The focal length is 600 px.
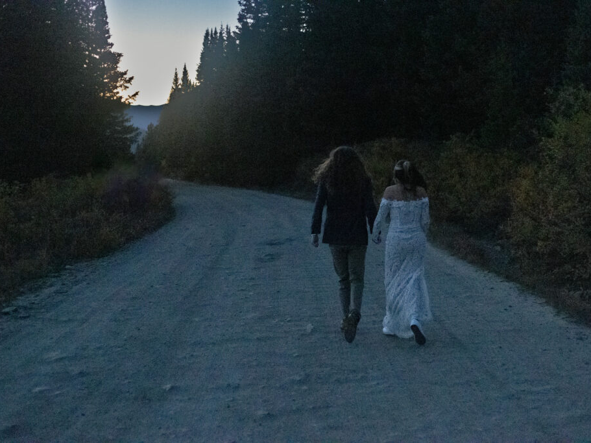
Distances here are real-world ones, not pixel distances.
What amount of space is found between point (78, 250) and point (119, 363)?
7171mm

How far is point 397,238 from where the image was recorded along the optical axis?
628 cm

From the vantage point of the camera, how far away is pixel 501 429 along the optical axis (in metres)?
4.10

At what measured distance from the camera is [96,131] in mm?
29292

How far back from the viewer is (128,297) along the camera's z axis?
848 centimetres

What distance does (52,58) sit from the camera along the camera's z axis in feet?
77.6

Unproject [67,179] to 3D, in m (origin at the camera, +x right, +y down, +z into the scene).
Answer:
(-8.40, -1.53, 21.82)

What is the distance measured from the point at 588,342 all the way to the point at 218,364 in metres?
3.71

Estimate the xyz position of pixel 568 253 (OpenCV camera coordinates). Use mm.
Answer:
(4079, 475, 8991)

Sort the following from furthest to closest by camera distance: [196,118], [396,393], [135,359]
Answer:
[196,118], [135,359], [396,393]

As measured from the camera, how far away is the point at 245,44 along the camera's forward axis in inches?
1833

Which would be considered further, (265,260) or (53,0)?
(53,0)

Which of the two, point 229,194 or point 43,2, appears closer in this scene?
point 43,2

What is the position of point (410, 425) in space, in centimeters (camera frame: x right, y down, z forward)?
(81, 142, 418)

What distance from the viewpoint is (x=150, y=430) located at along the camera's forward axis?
13.6 feet

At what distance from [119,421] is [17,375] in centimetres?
153

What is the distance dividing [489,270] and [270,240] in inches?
218

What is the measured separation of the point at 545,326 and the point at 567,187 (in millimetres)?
3577

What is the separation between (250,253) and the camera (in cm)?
1240

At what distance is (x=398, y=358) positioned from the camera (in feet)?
18.5

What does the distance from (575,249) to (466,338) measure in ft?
11.6

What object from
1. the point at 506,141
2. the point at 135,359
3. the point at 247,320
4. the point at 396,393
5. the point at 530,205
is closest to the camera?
the point at 396,393
